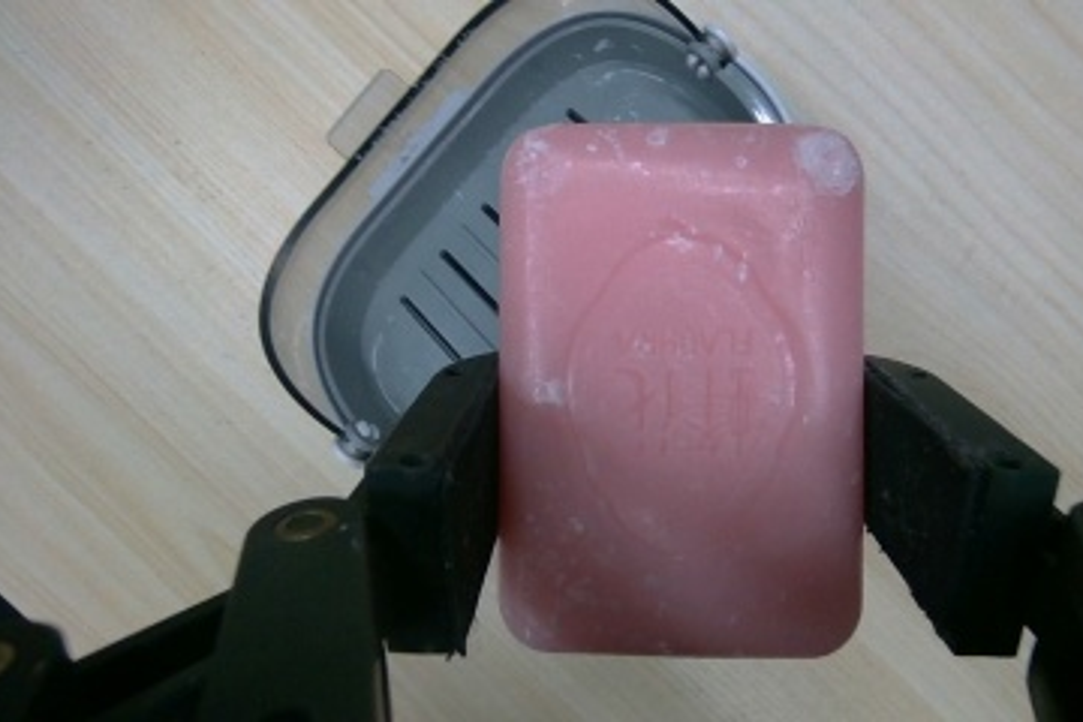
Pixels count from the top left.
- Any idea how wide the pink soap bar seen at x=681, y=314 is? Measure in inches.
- Roughly 2 inches.
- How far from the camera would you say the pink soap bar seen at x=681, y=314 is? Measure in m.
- Roughly 0.09 metres.
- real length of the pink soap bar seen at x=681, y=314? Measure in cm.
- Roughly 7 centimetres.
